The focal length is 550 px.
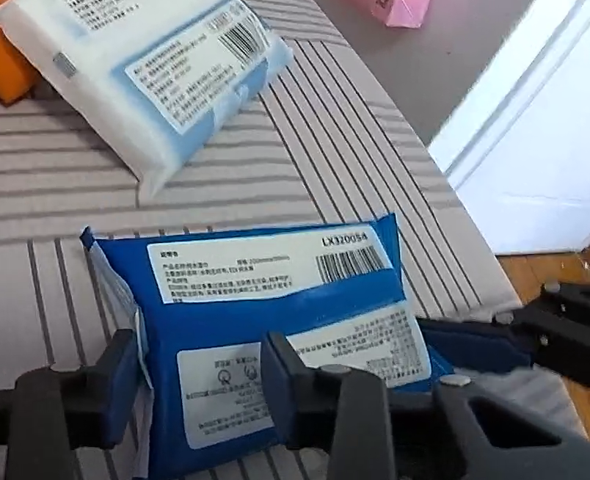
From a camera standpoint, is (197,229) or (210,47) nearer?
(197,229)

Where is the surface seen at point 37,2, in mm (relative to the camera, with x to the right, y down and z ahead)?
(-96, -92, 180)

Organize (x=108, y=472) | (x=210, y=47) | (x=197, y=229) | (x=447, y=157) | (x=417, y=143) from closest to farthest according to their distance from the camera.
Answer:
(x=108, y=472) < (x=197, y=229) < (x=210, y=47) < (x=417, y=143) < (x=447, y=157)

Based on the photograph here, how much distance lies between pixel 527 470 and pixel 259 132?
0.704 feet

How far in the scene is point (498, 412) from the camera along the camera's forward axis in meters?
0.093

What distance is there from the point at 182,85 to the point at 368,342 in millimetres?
124

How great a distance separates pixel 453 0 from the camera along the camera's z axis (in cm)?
78.8

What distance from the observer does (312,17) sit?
36.2cm

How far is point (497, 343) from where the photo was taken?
0.618ft

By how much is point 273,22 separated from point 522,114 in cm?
69.0

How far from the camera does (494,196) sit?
3.577ft

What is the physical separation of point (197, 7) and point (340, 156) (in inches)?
4.03

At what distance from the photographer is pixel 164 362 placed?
0.491 ft

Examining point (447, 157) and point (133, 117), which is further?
point (447, 157)

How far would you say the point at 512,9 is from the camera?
2.308 feet

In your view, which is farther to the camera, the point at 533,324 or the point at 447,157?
the point at 447,157

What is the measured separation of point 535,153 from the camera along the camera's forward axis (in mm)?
997

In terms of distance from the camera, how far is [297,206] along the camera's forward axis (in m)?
0.241

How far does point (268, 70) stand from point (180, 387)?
0.580ft

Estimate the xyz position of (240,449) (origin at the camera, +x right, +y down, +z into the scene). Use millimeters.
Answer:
(-15, 63, 158)

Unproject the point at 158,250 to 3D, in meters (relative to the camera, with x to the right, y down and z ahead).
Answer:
(-0.042, 0.003, 0.164)

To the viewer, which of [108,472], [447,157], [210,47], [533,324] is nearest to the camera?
[108,472]

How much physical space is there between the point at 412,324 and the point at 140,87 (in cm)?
13.4
